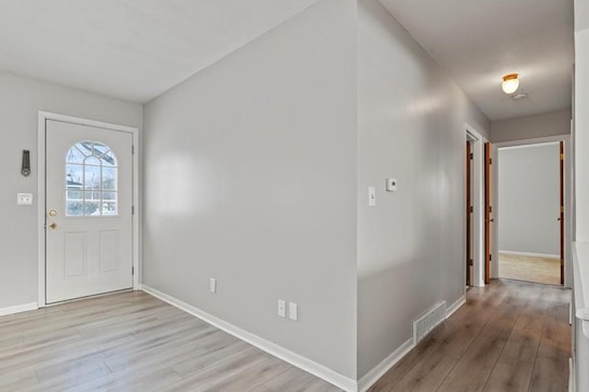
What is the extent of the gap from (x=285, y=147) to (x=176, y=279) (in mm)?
2155

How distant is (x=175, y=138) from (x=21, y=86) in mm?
1668

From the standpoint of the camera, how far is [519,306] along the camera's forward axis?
375cm

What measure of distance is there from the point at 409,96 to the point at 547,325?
8.28 ft

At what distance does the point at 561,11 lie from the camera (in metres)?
2.40

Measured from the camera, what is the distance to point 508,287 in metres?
4.63

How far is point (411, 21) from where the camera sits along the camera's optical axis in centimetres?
250

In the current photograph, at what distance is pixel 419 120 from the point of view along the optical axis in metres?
2.84

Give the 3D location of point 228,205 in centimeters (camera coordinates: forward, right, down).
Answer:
(288, -61, 9)

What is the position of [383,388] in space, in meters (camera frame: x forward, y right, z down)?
(2.00, 0.55, 1.20)

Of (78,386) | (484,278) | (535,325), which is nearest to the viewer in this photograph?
(78,386)

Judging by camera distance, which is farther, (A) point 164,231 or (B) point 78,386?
(A) point 164,231

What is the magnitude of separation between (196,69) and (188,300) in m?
2.42

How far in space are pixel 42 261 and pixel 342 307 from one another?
336cm

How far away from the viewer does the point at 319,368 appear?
2.11 m

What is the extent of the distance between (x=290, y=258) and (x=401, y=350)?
1.09 m

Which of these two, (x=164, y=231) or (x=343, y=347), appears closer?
(x=343, y=347)

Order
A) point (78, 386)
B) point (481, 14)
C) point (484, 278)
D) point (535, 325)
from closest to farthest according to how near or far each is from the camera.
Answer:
point (78, 386) < point (481, 14) < point (535, 325) < point (484, 278)

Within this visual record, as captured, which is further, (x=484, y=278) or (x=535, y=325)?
(x=484, y=278)

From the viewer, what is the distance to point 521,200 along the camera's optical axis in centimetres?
769

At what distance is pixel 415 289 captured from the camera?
2.73 metres

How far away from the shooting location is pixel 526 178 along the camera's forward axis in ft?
25.0

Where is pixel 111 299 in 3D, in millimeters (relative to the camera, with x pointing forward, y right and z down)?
(3684, -2201, 1245)
